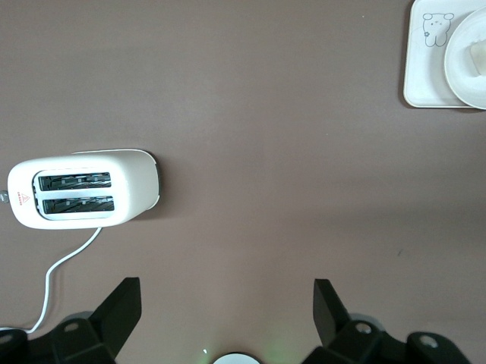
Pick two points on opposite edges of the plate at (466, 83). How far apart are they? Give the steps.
Actual size ≈ 16.0 cm
Opposite edges: (465, 19), (465, 102)
Apparent size = 102 - 19 = 83 px
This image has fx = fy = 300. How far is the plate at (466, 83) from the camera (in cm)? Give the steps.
Distance from the camera = focal length × actual size / apparent size = 300 × 16.0 / 83 = 57.8 cm
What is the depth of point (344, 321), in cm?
11.5
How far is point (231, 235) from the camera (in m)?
0.672
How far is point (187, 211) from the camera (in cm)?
66.8
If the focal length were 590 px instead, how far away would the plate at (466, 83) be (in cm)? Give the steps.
Distance from the camera = focal length × actual size / apparent size = 590 × 16.0 / 83 = 113.7 cm
